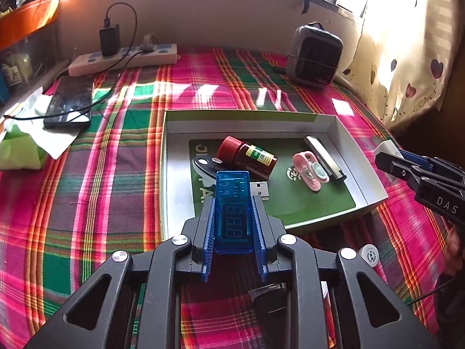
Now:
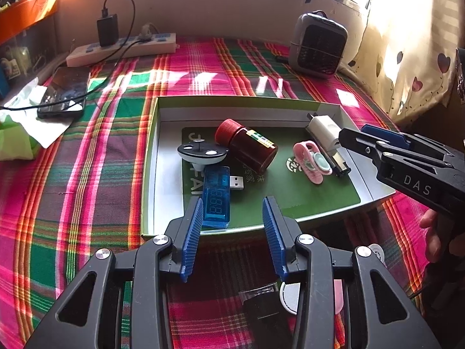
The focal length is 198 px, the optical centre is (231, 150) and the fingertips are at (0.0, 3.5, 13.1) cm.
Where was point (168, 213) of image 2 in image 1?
[181, 220]
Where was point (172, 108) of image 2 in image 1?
[179, 121]
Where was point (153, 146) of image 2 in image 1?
[164, 158]
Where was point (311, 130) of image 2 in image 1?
[309, 141]
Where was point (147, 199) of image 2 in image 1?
[162, 207]
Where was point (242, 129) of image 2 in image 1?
[244, 145]
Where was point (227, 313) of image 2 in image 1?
[238, 310]
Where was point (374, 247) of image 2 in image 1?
[368, 248]
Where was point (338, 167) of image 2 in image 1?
[334, 175]
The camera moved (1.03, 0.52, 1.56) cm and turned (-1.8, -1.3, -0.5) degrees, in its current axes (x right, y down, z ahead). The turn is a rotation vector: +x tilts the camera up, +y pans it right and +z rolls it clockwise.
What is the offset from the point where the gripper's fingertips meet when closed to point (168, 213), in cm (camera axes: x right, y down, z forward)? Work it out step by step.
Same point in image 1: (181, 220)
Lens distortion: small
With the camera's turn undone = (181, 220) rotated by (1.8, 1.3, 0.5) degrees = (186, 212)
Disparity in x = 186 - 168 = 18 px
Pixels from centre = 186 - 231 = -45 px
Depth = (focal length × move right - pixels from centre × move ahead) / disparity = (198 × 1.03 - (-45) × 1.56) / 18 = (203.94 - (-70.2)) / 18 = 274.14 / 18 = 15.2 cm
Right of the camera ≈ -5.2 cm
Down from the camera ≈ 5.2 cm
Offset = (right, down, depth) - fingertips = (-5.2, 5.2, 15.2) - (0.0, 3.5, 13.1) = (-5.2, 1.7, 2.1) cm
Would closing now pinch that exact spot? no
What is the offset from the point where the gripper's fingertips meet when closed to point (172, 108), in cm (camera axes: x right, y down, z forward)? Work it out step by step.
Same point in image 1: (179, 121)
Lens distortion: too large to triangulate
Depth ≈ 21.0 cm
Right of the camera ≈ -6.5 cm
Down from the camera ≈ -4.7 cm
Offset = (right, down, depth) - fingertips = (-6.5, -4.7, 21.0) - (0.0, 3.5, 13.1) = (-6.5, -8.2, 7.9) cm
Would closing now pinch that exact spot? no
